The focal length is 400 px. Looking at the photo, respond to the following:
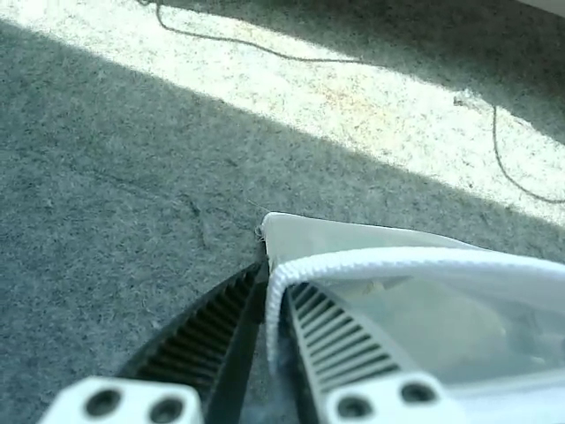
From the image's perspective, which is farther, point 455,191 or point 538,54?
point 538,54

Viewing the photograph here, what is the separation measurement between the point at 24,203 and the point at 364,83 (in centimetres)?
28.5

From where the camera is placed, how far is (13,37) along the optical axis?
324 mm

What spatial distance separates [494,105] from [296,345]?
34.2 cm

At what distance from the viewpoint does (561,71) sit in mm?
374

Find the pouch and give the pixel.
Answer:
(424, 300)

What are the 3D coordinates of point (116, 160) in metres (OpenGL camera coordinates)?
(-0.127, 0.039, -0.306)

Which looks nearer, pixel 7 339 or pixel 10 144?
pixel 7 339

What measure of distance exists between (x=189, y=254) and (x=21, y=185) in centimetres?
13.3

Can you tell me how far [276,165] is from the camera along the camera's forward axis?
12.55 inches

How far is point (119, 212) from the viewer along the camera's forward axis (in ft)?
0.971

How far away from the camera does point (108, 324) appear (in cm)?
27.5

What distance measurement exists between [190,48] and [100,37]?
0.074 metres

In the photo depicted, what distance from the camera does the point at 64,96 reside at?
1.035 feet

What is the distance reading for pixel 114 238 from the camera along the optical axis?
11.46 inches

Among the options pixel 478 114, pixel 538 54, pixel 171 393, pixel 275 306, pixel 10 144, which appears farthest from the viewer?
pixel 538 54

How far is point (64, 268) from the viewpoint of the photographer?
28.2cm

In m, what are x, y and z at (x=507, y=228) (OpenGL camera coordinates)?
(0.183, -0.014, -0.326)
